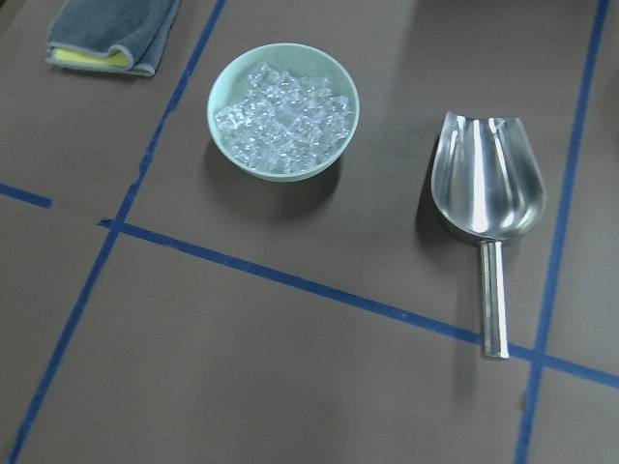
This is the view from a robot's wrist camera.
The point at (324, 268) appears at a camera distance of 413mm.
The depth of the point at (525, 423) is 371mm.
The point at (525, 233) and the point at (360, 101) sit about 206mm from each other.
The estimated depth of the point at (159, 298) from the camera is 410mm.
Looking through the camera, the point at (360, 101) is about 461mm away.
